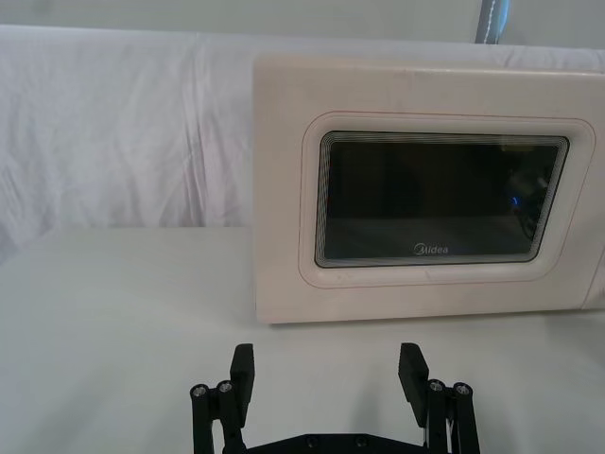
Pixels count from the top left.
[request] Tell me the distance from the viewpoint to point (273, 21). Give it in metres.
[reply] 0.818m or so.
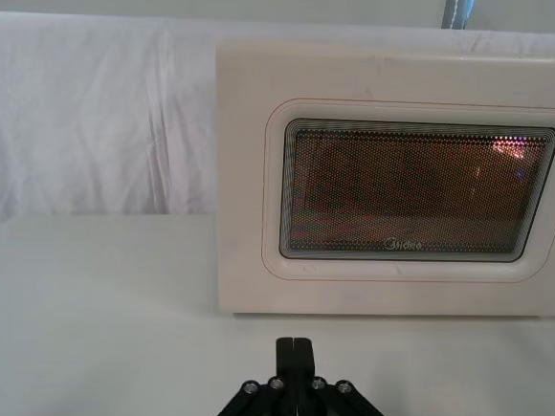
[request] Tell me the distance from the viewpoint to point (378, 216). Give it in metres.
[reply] 0.342m or so.
